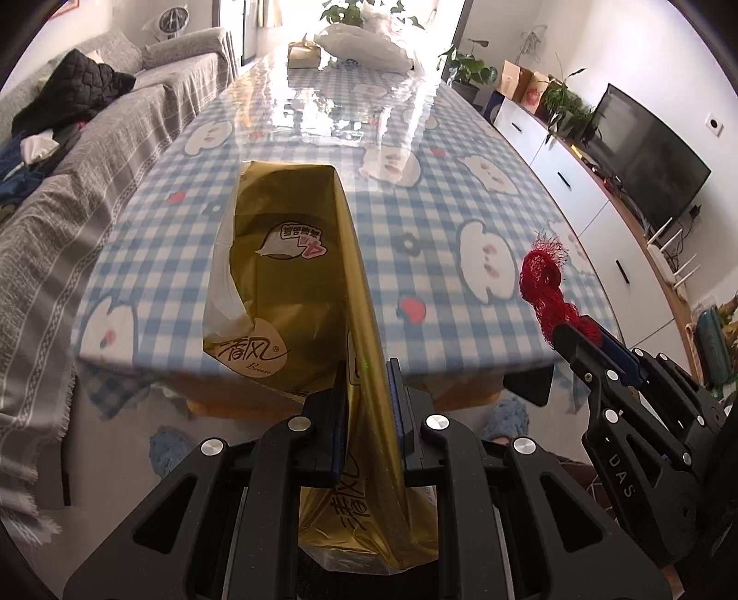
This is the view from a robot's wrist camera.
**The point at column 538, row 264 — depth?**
about 0.154 m

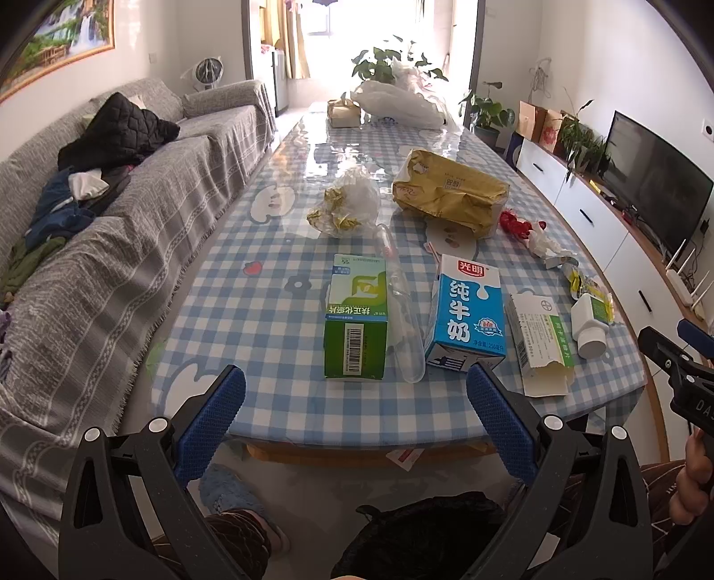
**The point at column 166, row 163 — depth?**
about 0.760 m

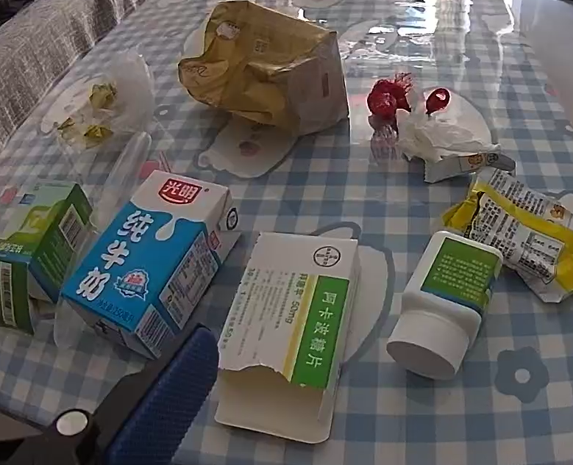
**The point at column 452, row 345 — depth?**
about 0.193 m

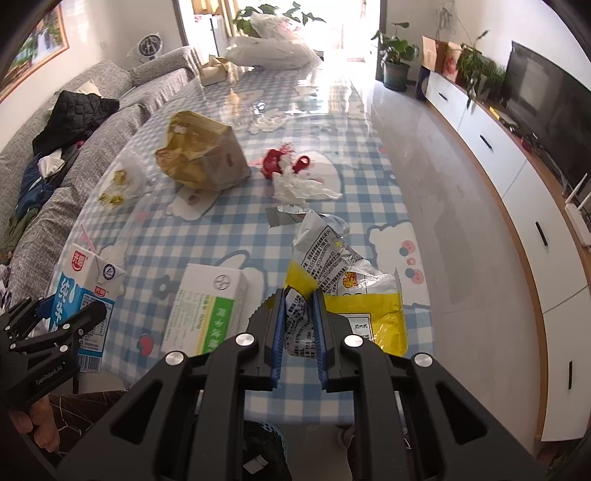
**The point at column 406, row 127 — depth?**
about 1.256 m

